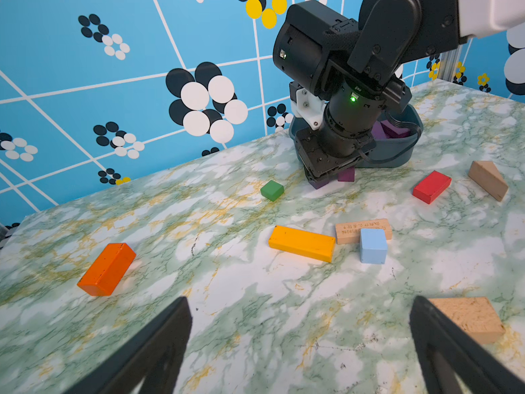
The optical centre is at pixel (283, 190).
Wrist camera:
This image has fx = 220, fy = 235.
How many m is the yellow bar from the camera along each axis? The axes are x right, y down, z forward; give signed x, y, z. (0.023, 0.082, 0.306)
